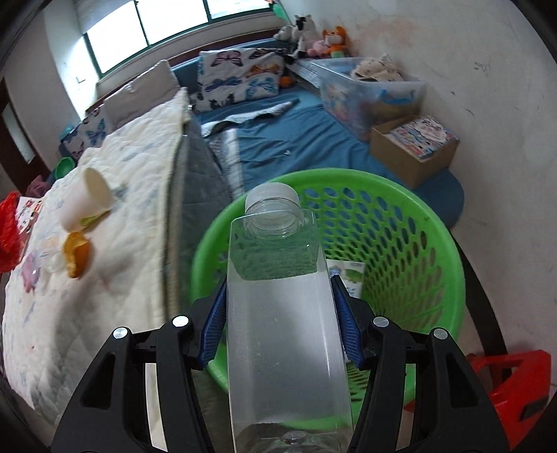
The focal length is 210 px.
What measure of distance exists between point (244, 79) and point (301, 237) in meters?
1.410

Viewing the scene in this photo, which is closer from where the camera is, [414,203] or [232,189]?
[414,203]

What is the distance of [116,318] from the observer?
0.468ft

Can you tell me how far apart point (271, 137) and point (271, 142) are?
36 mm

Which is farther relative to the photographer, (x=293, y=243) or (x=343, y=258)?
(x=343, y=258)

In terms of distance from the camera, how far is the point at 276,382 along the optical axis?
0.072 meters

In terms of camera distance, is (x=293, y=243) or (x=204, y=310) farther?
(x=293, y=243)

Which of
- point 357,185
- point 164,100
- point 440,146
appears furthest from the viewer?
point 164,100

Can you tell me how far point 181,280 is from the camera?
17.8 centimetres

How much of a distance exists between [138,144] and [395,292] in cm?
54.4

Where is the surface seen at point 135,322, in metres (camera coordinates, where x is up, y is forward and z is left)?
(-0.084, 0.140, 0.124)

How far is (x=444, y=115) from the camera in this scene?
1.706 feet

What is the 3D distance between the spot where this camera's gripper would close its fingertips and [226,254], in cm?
11.9

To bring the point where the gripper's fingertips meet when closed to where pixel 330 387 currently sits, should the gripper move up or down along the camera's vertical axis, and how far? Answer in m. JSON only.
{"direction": "down", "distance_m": 0.032}

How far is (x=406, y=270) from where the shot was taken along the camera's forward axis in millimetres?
247

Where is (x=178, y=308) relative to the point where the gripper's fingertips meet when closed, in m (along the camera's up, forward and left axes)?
(-0.034, 0.026, 0.086)

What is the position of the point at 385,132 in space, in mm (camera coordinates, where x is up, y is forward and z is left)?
(313, 617, -359)

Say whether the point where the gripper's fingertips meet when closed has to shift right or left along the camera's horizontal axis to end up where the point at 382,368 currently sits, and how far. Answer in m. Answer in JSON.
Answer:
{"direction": "right", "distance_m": 0.032}

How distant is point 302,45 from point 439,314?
4.893ft

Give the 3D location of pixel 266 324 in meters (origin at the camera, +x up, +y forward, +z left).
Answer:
(-0.045, 0.089, 0.006)

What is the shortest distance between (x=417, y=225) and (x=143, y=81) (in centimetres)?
169.6

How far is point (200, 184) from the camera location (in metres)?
0.337

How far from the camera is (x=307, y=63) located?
101.6 centimetres

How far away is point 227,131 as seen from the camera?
0.921 meters

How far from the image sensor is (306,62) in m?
1.021

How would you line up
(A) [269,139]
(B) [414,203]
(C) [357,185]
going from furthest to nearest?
(A) [269,139] → (C) [357,185] → (B) [414,203]

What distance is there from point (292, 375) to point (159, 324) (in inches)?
4.73
